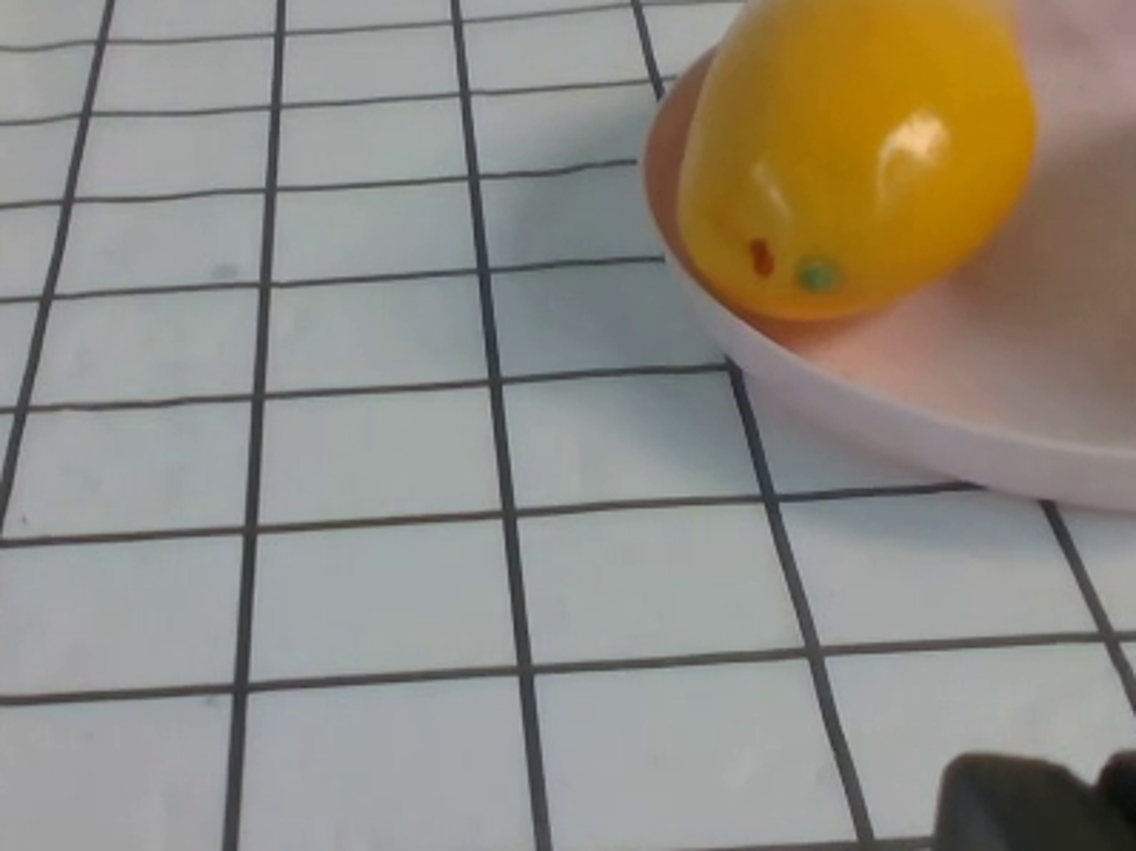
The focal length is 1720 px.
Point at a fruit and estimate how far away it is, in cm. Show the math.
Position in the image: (863, 132)
Opposite edges: (695, 122), (1034, 122)
Span in pixels = 1034 - 695 = 339 px
Physical span ≈ 6.2 cm
Depth = focal length * physical span / span in pixels = 1720 * 6.2 / 339 = 31.5 cm
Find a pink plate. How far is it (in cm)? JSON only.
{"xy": [1048, 375], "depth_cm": 33.6}
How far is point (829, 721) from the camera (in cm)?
28.0
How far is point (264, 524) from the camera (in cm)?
32.4
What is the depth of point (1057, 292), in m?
0.354
